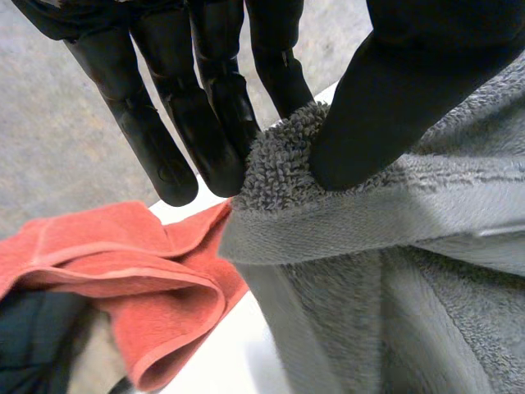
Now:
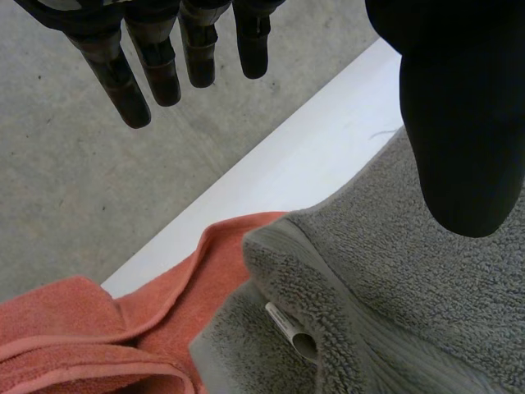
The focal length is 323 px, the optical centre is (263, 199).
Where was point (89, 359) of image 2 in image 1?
[154, 265]
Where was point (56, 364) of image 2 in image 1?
[133, 263]
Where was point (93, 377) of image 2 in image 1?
[158, 277]
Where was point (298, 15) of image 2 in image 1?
out of view
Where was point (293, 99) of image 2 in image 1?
[343, 63]
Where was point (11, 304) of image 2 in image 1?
[88, 215]
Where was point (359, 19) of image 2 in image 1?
out of view
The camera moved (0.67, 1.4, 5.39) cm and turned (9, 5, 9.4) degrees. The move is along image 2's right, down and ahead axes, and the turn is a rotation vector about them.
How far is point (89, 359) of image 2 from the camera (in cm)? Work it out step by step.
Match in image 1: (154, 265)
Lens distortion: small
Without the rotation = (154, 265) rotated by (-9, -5, -9.4) degrees = (133, 344)
Parallax in x = 133 − 89 = 44 px
Pixels from centre = 133 − 263 = -130 px
Depth = (focal length × move right − pixels from centre × move ahead) ÷ parallax = (323 × 0.67 − (-130) × 5.39) ÷ 44 = (216.41 − (-700.7)) ÷ 44 = 917.11 ÷ 44 = 20.8 cm
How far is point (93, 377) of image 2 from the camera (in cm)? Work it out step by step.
Match in image 1: (158, 277)
Lens distortion: small
Without the rotation = (158, 277) rotated by (-9, -5, -9.4) degrees = (139, 357)
Parallax in x = 139 − 93 = 46 px
Pixels from centre = 139 − 263 = -124 px
Depth = (focal length × move right − pixels from centre × move ahead) ÷ parallax = (323 × 0.67 − (-124) × 5.39) ÷ 46 = (216.41 − (-668.36)) ÷ 46 = 884.77 ÷ 46 = 19.2 cm
